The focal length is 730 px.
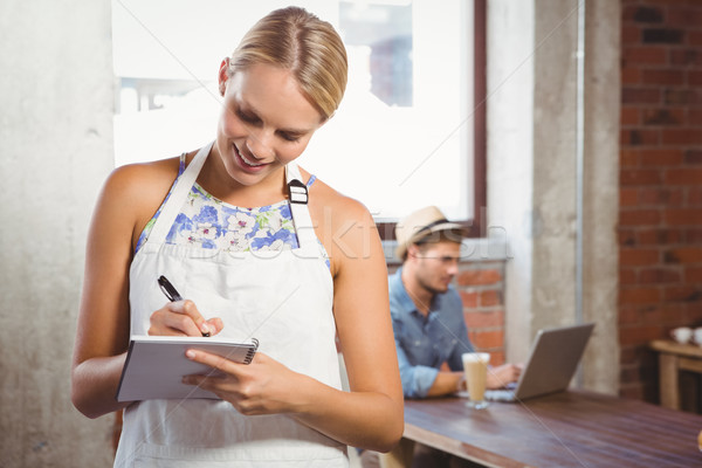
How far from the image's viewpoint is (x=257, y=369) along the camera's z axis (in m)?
0.99

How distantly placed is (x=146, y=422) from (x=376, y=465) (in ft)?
6.04

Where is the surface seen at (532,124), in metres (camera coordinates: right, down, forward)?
(0.76, -0.46, 3.04)

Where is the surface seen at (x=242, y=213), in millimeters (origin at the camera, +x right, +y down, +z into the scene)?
(-176, -33, 1185)

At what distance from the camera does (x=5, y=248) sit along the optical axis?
7.41 ft

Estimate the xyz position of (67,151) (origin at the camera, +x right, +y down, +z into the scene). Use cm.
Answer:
(-89, -26, 229)

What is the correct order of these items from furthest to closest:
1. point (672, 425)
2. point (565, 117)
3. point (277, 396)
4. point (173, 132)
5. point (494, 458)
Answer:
point (565, 117), point (173, 132), point (672, 425), point (494, 458), point (277, 396)

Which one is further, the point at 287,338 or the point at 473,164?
the point at 473,164

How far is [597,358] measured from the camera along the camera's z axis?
3225 mm

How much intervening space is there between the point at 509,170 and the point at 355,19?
36.1 inches

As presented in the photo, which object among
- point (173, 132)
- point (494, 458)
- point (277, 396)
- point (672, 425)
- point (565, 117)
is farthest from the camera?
point (565, 117)

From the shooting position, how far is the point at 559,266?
10.3 ft

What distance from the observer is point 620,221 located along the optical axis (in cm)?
324

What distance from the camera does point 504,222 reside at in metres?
3.18

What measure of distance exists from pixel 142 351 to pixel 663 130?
296cm

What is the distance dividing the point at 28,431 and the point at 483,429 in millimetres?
1438

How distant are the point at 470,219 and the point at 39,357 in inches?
73.1

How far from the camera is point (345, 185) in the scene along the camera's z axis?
2.77 metres

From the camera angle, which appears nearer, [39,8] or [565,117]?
[39,8]

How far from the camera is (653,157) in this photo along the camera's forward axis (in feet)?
10.8

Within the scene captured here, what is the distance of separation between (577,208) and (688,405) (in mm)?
985

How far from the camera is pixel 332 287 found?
3.83ft

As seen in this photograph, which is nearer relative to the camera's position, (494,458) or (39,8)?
(494,458)
